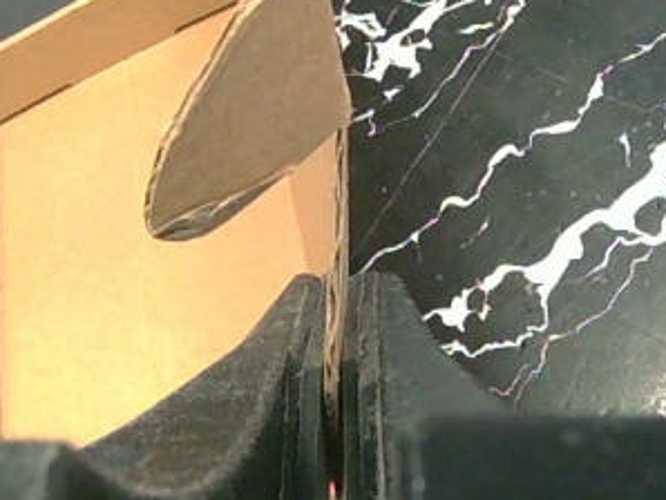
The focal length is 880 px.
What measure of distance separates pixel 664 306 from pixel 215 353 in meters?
0.137

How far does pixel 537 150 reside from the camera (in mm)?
274

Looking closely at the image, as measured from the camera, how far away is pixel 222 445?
0.260 ft

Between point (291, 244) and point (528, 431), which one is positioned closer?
point (528, 431)

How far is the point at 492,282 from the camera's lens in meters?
0.265

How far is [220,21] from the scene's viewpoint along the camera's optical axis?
1.092 feet

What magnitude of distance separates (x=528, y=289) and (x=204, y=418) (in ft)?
0.616

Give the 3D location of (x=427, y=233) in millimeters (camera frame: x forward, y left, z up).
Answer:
(279, -30, 5)

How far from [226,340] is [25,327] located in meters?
0.079

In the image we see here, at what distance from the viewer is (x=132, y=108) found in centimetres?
33.4

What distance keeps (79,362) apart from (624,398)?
0.175 meters

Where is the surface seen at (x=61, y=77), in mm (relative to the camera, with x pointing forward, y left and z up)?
(346, 105, 68)

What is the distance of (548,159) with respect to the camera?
0.272 meters

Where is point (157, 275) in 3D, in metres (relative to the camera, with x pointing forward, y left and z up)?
(0.301, 0.058, -0.008)

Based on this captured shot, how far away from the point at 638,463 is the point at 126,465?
0.048 m

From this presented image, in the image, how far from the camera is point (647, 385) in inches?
9.41

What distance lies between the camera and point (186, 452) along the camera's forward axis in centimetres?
7.7

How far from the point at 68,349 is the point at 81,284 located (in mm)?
23

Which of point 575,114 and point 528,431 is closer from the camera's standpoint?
point 528,431

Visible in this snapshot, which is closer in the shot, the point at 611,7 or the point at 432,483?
the point at 432,483

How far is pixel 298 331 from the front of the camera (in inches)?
4.57
